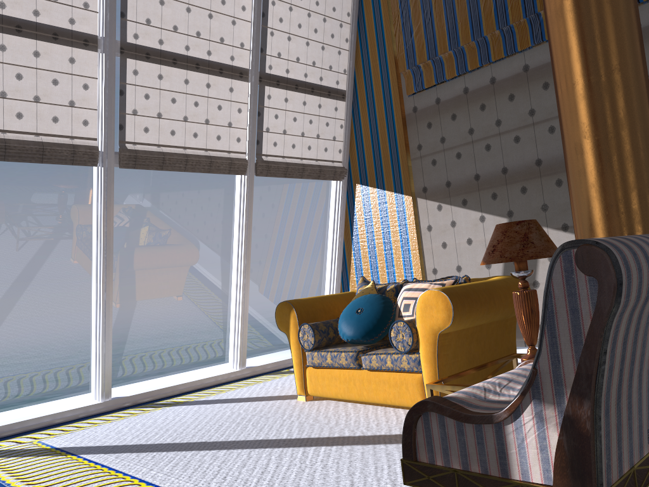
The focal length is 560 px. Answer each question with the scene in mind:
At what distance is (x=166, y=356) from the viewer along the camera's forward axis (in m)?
27.5

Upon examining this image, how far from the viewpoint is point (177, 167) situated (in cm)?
535

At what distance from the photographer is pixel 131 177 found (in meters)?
27.2

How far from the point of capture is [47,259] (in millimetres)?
24351

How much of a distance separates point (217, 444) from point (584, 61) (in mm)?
3148

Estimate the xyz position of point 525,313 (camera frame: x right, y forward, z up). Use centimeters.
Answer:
(103, 307, -35)

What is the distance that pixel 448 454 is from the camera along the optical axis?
1.80 metres

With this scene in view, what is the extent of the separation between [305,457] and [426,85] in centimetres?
429

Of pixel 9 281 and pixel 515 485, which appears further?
pixel 9 281

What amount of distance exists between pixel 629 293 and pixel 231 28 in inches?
199

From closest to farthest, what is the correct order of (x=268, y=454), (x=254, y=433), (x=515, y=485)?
(x=515, y=485), (x=268, y=454), (x=254, y=433)

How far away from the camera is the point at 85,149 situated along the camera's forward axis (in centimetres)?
471

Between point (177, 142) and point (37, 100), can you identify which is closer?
point (37, 100)

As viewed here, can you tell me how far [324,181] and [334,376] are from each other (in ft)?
94.4

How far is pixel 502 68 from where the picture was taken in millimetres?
5467

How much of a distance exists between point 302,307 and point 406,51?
10.4 ft

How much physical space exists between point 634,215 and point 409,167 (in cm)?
345

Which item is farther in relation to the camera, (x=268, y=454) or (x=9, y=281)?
(x=9, y=281)

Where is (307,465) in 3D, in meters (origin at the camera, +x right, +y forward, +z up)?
(-0.15, 2.92, -1.12)

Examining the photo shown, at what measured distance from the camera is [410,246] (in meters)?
6.32

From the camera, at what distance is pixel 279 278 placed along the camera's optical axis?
30.9 meters

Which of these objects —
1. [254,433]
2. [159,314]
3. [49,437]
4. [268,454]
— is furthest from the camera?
[159,314]

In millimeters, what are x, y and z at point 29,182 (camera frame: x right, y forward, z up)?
(-13345, 24424, 2917)
